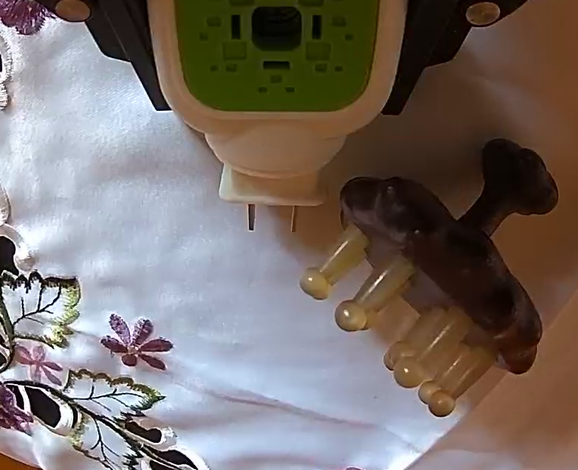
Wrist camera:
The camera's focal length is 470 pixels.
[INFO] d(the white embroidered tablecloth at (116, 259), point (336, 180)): 8.1 cm.
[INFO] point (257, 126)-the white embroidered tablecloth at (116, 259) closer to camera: Point (257, 126).
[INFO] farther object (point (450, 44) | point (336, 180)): Point (336, 180).
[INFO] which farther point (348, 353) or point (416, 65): Point (348, 353).
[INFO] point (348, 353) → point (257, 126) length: 10.0 cm.
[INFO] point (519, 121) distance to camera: 11.5 cm.
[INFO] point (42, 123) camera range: 13.1 cm.
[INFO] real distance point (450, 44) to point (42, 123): 12.1 cm.
